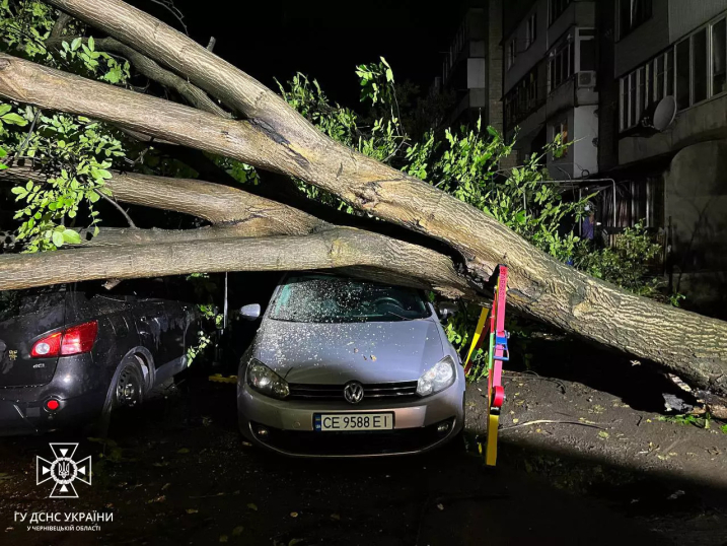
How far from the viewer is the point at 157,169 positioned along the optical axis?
6397 millimetres

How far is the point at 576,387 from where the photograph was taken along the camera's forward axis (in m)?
6.53

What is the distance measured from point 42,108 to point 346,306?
308cm

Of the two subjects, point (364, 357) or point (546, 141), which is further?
point (546, 141)

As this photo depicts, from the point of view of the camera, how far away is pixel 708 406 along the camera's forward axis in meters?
5.06

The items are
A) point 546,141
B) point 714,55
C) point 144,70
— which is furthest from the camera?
point 546,141

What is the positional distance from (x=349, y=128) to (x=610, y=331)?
13.7 ft

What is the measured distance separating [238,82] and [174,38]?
50 cm

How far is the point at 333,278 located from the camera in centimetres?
640

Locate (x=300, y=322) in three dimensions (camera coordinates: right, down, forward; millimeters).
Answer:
(-590, 462, 5536)

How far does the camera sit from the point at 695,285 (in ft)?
42.1

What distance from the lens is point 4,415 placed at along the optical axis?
4678 mm

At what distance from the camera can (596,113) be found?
21289 mm

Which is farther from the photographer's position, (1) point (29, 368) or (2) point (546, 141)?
(2) point (546, 141)

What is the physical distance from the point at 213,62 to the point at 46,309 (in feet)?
8.36

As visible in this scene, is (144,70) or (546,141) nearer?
(144,70)

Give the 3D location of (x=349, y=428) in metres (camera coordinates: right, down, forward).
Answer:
(-0.11, 1.16, 4.40)

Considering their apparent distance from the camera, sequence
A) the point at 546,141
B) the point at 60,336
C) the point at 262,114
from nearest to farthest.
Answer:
1. the point at 262,114
2. the point at 60,336
3. the point at 546,141

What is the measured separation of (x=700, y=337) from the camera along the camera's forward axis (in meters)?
4.97

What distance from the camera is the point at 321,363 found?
4657 mm

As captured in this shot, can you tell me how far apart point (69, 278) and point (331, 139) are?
2.13 m

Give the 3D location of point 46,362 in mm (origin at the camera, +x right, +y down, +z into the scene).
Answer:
(-2586, 731, 4803)

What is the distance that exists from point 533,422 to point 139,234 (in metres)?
4.04
